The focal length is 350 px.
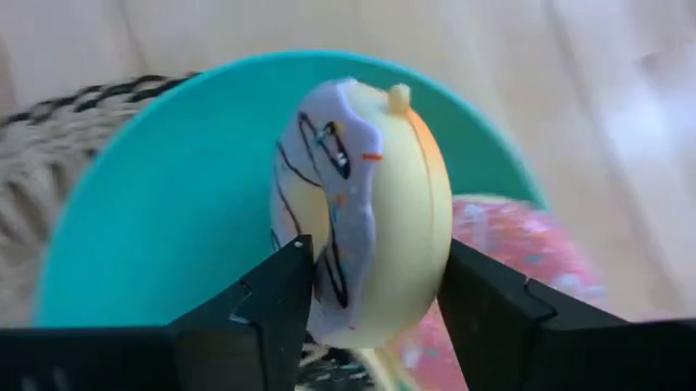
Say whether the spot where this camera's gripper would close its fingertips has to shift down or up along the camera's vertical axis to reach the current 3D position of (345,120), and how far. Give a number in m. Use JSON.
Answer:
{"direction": "up", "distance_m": 0.035}

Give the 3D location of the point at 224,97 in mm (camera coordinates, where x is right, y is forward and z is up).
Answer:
(-51, 147, 40)

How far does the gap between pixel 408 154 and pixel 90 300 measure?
140mm

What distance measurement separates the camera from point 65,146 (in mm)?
158

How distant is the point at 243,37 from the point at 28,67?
10.1 centimetres

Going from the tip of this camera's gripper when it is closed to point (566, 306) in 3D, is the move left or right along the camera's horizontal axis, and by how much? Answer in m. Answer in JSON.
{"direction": "right", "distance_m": 0.030}

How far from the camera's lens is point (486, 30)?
19.3 centimetres

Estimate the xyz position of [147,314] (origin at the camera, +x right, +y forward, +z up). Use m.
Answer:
(-0.085, 0.151, -0.053)

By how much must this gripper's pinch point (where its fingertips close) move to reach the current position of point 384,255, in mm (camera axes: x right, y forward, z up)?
(-2, -31, 5)

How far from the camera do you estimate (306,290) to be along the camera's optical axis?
0.087 meters

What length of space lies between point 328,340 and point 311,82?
0.104 meters

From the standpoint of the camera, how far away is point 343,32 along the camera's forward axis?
0.184 metres

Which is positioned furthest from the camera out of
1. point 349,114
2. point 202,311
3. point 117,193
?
point 117,193

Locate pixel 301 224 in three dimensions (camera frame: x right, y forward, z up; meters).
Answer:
(-0.014, 0.109, -0.010)

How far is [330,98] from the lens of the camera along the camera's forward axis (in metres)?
0.088

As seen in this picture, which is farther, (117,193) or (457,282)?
(117,193)

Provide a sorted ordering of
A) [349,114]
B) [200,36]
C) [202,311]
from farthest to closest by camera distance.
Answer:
[200,36], [349,114], [202,311]

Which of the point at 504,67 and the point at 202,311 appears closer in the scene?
the point at 202,311

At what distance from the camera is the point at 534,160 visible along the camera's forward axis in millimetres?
190

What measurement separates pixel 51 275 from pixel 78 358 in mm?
128

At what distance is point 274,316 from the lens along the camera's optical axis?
0.063m

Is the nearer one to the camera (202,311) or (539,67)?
(202,311)

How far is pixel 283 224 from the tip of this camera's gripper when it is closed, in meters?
0.033

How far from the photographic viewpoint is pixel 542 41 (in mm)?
197

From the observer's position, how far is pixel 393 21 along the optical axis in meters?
0.188

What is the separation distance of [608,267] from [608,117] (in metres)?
0.084

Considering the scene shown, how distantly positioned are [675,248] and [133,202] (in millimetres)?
279
